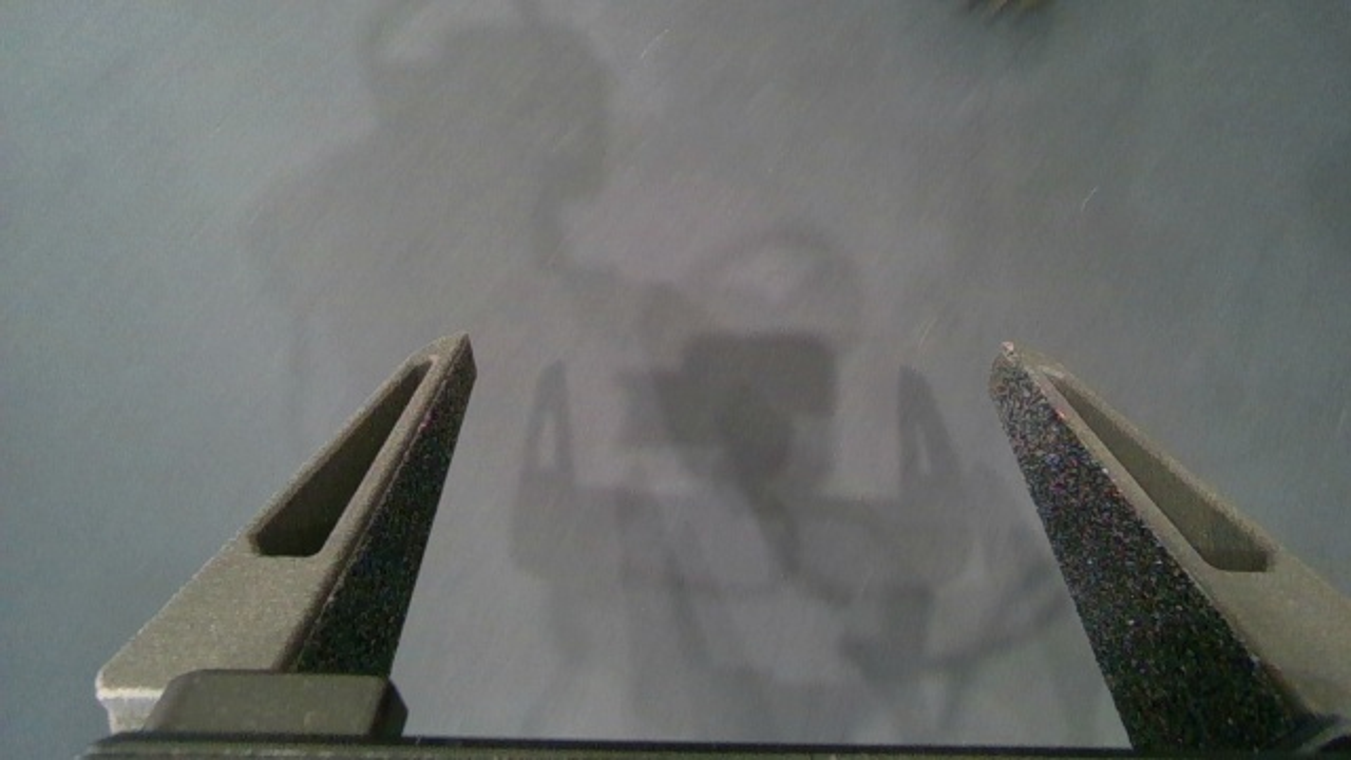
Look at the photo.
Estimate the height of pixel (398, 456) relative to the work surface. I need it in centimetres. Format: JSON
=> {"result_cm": 10.4}
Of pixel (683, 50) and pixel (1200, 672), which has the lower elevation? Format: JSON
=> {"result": "pixel (683, 50)"}
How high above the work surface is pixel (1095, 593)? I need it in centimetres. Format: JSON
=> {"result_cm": 10.3}
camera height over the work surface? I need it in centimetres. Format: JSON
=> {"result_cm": 19.6}
